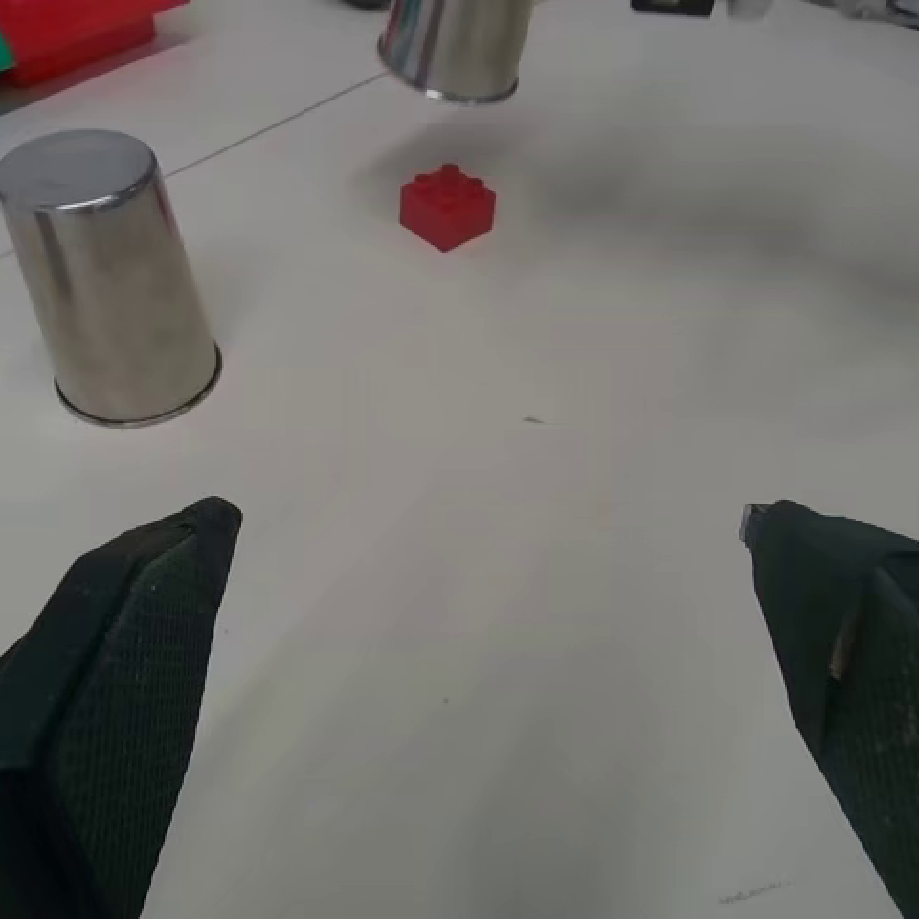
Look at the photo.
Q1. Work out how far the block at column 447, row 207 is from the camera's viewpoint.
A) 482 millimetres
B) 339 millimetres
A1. B

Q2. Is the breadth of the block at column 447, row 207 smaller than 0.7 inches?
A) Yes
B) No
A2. B

